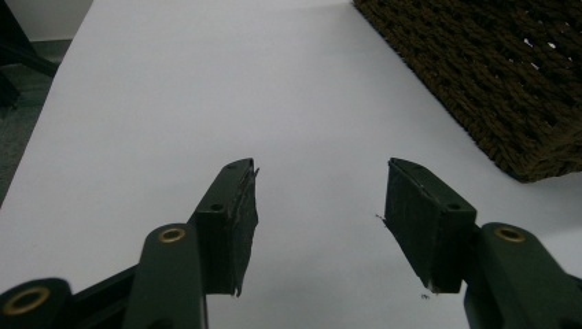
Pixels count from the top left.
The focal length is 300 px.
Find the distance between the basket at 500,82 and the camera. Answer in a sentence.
In this image, the depth of the basket at 500,82 is roughly 17.4 cm.
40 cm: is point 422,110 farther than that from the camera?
No
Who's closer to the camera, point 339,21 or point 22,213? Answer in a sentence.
Of point 22,213 and point 339,21, the one nearer the lens is point 22,213.
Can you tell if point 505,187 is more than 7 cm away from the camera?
Yes
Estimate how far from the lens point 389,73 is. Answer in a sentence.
The depth of point 389,73 is 24.4 cm.
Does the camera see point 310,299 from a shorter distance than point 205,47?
Yes
